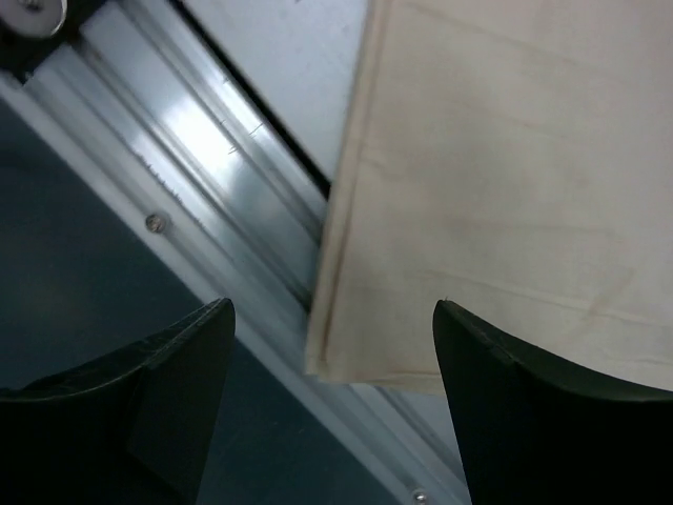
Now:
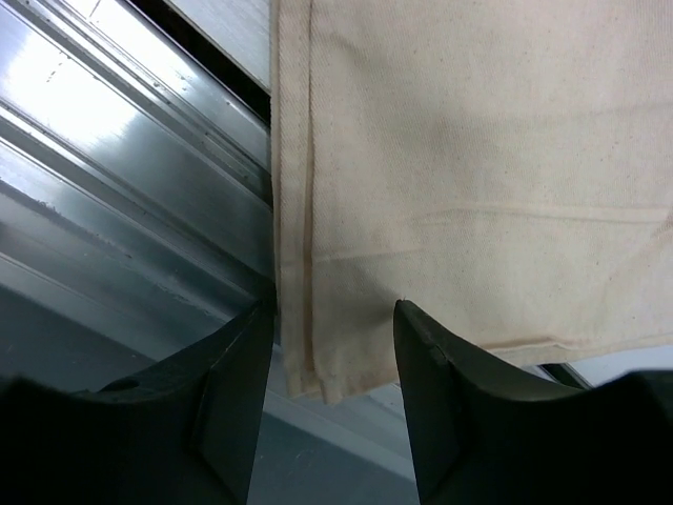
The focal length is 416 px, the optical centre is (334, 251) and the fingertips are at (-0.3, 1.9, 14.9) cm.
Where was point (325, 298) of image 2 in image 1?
[342, 311]
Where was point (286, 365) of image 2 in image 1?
[307, 351]
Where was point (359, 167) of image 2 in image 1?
[378, 232]
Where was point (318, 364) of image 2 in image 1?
[328, 355]
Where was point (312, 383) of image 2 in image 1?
[322, 368]
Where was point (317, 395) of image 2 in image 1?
[323, 377]
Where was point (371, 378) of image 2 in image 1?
[361, 375]
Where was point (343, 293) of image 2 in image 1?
[353, 309]
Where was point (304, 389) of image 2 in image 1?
[315, 371]
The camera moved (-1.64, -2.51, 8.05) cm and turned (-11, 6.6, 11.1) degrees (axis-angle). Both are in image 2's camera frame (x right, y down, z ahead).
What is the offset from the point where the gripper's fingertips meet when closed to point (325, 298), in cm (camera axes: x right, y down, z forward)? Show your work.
Same point in image 1: (342, 311)
Lens distortion: small
Without the rotation = (342, 311) rotated by (11, -6.6, -11.1) degrees = (298, 233)
Disparity in y = 233 - 298 = -65 px
Pixels from centre = 233 - 251 = -18 px
Depth = (focal length × move down - pixels from centre × move ahead) / disparity = (416 × (-2.51) - (-18) × 8.05) / (-65) = (-1044.16 - (-144.9)) / (-65) = -899.26 / (-65) = 13.8 cm
Right of the camera = (x - centre x) × depth / focal length = (325 - 334) × 13.8 / 416 = -0.3 cm
Down from the camera = (y - centre y) × depth / focal length = (298 - 251) × 13.8 / 416 = 1.6 cm
From the fingertips = (right, down, depth) - fingertips = (-0.3, 1.6, 13.8) - (-0.3, 1.9, 14.9) = (0.0, -0.3, -1.1) cm
Would closing now pinch that exact spot? maybe
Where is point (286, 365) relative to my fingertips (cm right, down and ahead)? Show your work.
Same point in image 1: (307, 351)
Lens distortion: small
Without the rotation = (307, 351) rotated by (11, -6.6, -11.1) degrees = (272, 278)
Disparity in y = 278 - 365 = -87 px
Pixels from centre = 278 - 251 = 27 px
Depth = (focal length × move down - pixels from centre × move ahead) / disparity = (416 × (-2.51) - 27 × 8.05) / (-87) = (-1044.16 - 217.35) / (-87) = -1261.51 / (-87) = 14.5 cm
Right of the camera = (x - centre x) × depth / focal length = (286 - 334) × 14.5 / 416 = -1.7 cm
Down from the camera = (y - centre y) × depth / focal length = (365 - 251) × 14.5 / 416 = 4.0 cm
From the fingertips = (right, down, depth) - fingertips = (-1.7, 4.0, 14.5) - (-0.3, 1.9, 14.9) = (-1.4, 2.1, -0.4) cm
Would closing now pinch that exact spot? maybe
